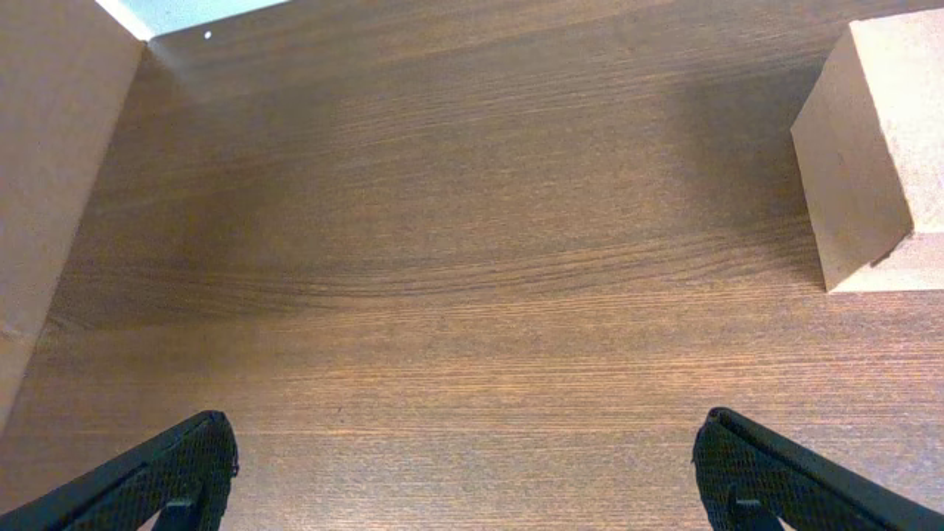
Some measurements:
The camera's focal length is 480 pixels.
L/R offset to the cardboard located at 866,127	21 cm right.
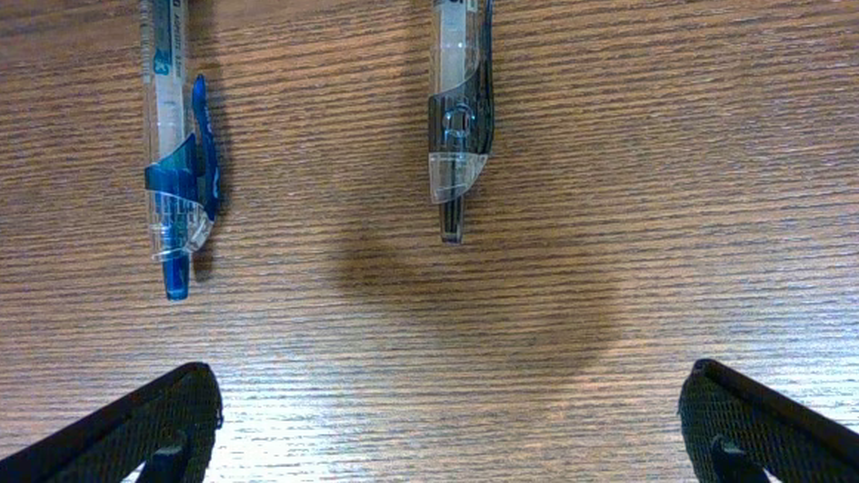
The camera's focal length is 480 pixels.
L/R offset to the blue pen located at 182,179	7 cm left.
